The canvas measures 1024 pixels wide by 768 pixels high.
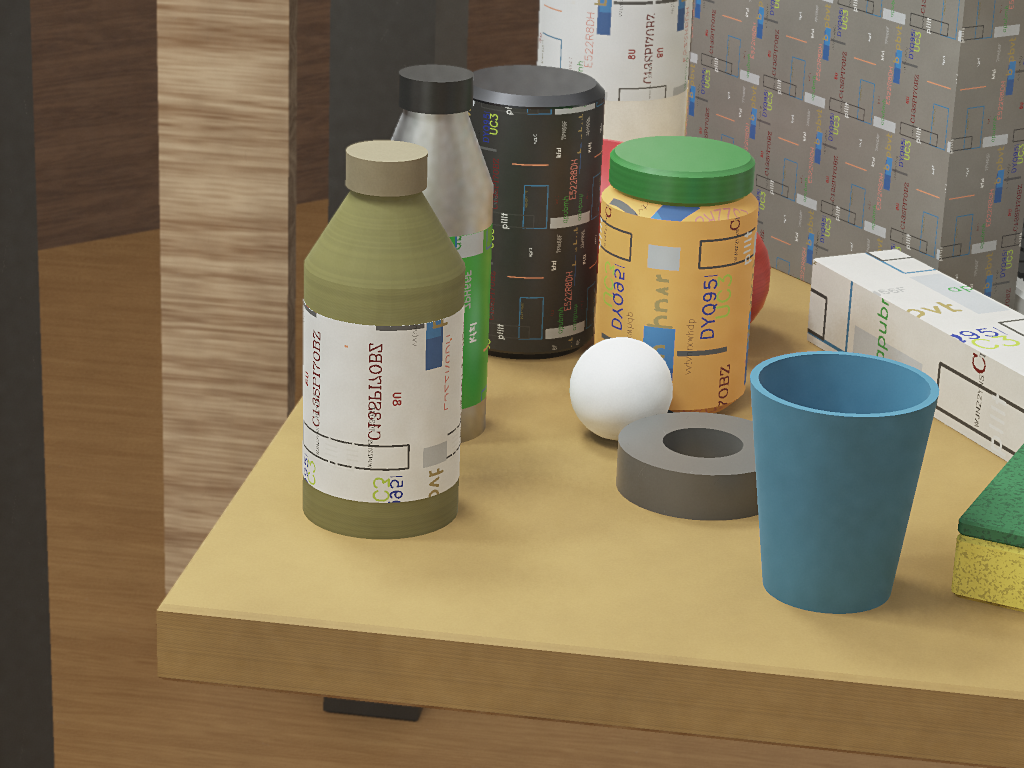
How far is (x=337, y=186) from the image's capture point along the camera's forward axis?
8.302ft

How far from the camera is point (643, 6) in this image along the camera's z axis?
1407 mm

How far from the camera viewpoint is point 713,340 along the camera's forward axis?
41.46 inches

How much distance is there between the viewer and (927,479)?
39.90 inches

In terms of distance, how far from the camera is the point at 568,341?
1131mm

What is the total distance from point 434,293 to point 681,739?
73.36 inches

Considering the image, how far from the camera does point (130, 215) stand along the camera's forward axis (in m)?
4.356

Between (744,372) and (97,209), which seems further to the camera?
(97,209)

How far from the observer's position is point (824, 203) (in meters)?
1.227

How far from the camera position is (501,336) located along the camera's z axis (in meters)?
1.123

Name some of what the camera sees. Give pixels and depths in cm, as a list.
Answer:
- ball (619, 385): 101.6 cm

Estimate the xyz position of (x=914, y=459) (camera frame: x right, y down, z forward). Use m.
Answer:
(0.141, 0.026, 0.875)

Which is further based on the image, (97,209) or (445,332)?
(97,209)

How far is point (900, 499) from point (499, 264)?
289mm

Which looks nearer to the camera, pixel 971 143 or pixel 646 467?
pixel 646 467

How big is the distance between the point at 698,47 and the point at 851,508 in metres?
0.475

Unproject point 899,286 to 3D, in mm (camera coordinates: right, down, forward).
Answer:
(173, -44, 1118)

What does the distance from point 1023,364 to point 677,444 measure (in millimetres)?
148
